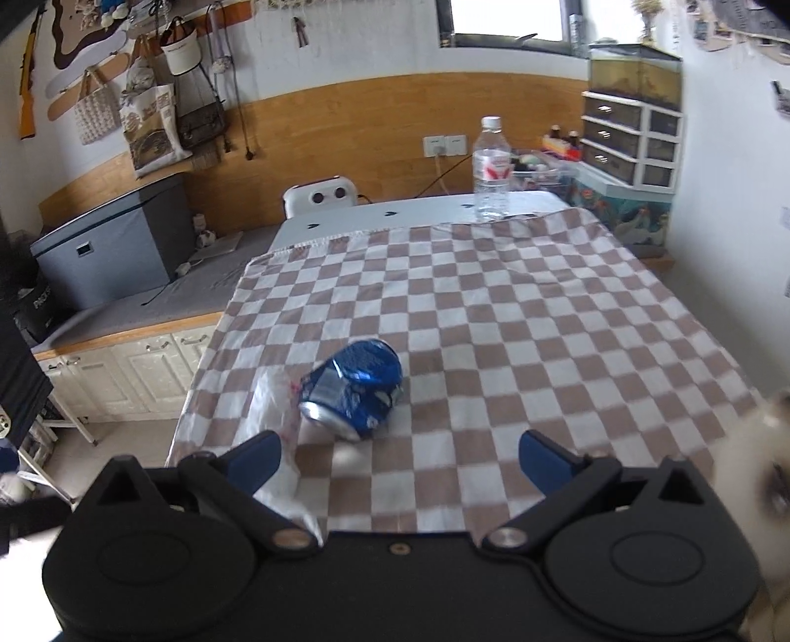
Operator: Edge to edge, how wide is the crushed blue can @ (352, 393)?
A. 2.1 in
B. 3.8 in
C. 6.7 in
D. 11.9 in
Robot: B. 3.8 in
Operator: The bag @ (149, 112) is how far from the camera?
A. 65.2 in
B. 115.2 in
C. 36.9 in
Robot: C. 36.9 in
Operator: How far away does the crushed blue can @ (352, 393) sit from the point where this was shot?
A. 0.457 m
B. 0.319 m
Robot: B. 0.319 m
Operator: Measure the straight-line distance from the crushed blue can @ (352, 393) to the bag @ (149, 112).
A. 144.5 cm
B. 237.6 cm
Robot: A. 144.5 cm
